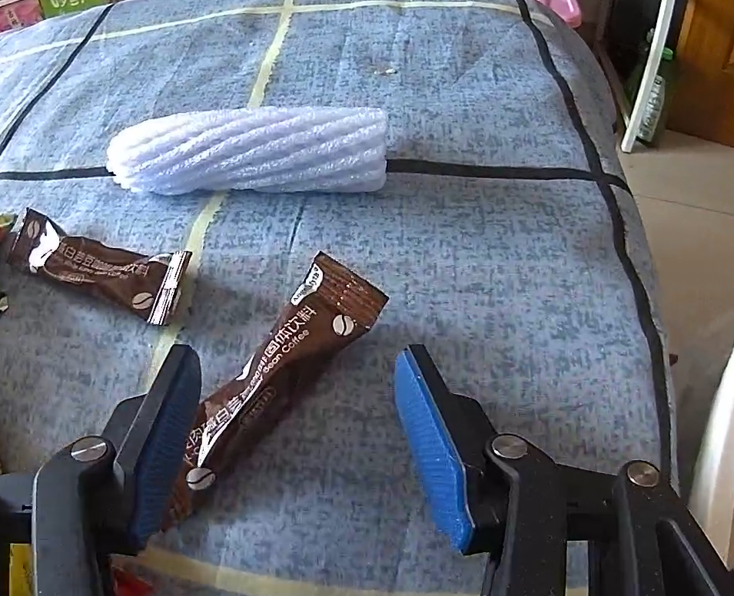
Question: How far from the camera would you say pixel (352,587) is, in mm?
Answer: 107mm

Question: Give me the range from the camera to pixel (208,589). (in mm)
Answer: 105mm

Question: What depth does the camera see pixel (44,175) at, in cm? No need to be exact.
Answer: 20cm

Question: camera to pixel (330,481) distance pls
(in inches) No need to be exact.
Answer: 5in

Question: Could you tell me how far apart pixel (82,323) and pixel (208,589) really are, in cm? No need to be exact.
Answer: 10cm

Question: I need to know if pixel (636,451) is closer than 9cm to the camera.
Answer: no

